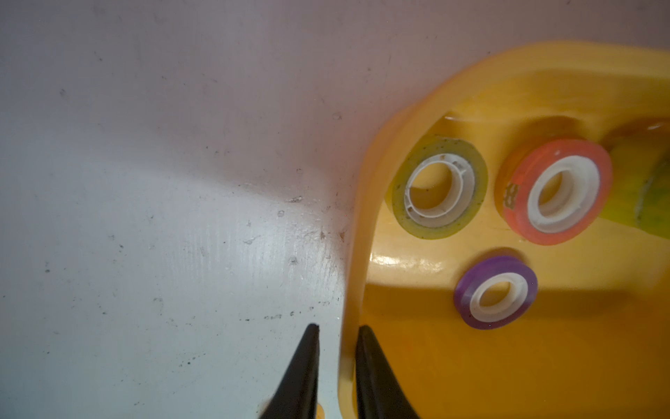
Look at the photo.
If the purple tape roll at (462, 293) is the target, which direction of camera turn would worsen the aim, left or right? Left.
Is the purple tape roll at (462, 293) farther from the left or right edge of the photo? Left.
